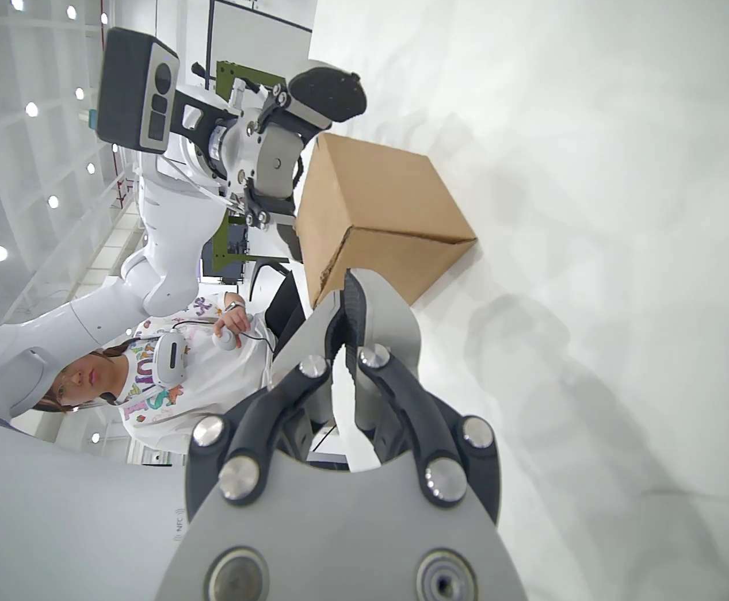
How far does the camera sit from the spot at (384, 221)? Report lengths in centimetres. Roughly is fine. ~14 centimetres.
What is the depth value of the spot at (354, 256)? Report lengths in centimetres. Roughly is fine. ~14 centimetres.
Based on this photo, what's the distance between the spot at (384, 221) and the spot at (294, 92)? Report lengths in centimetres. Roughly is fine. ~12 centimetres.
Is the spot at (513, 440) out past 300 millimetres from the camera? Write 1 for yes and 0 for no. 0
